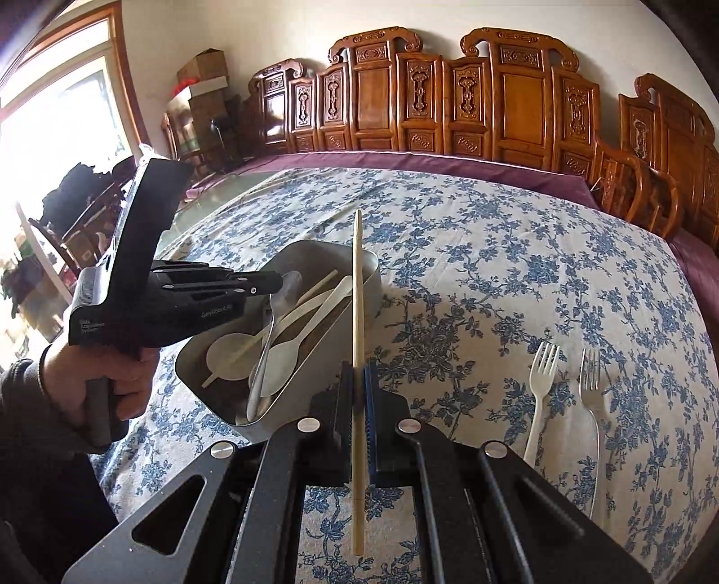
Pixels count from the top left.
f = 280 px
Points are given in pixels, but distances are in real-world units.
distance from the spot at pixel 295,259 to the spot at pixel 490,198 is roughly 380 mm
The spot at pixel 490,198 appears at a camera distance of 453 mm.
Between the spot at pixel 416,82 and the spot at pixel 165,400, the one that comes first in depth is the spot at pixel 165,400.
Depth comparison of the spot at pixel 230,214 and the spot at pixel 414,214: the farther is the spot at pixel 230,214.
